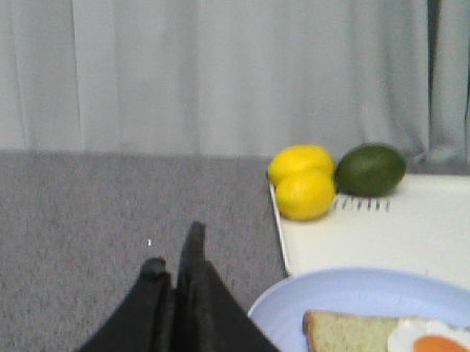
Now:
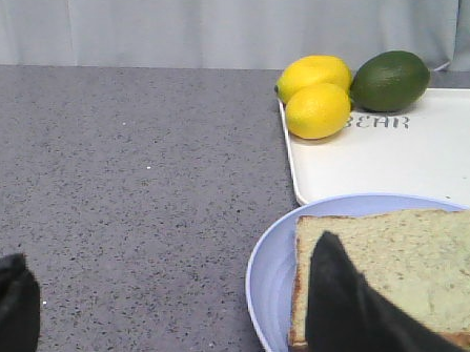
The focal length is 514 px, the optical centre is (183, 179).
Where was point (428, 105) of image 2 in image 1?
[407, 191]
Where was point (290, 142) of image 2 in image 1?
[280, 221]
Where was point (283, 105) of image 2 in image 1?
[273, 188]
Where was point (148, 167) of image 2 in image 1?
[149, 243]
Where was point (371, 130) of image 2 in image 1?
[355, 212]
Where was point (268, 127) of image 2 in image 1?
[260, 208]
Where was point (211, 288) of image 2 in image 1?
hidden
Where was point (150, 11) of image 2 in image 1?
[153, 104]
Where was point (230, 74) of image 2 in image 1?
[225, 160]
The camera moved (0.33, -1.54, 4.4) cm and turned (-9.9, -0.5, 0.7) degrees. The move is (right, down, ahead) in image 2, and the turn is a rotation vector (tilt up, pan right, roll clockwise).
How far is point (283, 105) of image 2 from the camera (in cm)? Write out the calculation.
In image 1: (273, 188)
Lens distortion: small
With the camera's turn undone = (273, 188) rotated by (9.9, 0.5, -0.7) degrees = (278, 97)
Disparity in y = 97 - 105 = -8 px, too small to triangulate
Depth by eye: about 60.4 cm
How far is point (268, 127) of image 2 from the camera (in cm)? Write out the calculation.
In image 1: (260, 208)
Lens distortion: small
With the camera's turn undone = (260, 208) rotated by (9.9, 0.5, -0.7) degrees = (265, 118)
Disparity in y = 118 - 127 = -9 px, too small to triangulate
Depth by eye: about 58.5 cm
